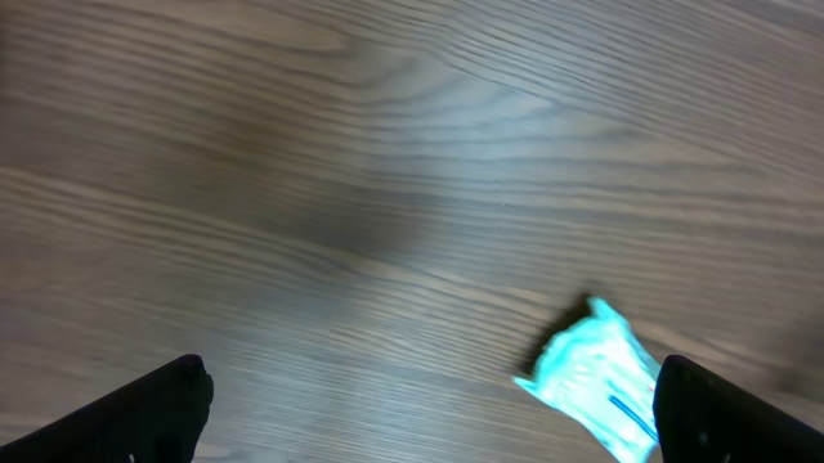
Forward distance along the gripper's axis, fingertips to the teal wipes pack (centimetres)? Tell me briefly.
13.7 centimeters ahead.
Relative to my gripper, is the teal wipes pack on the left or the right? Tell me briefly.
Right for the teal wipes pack.
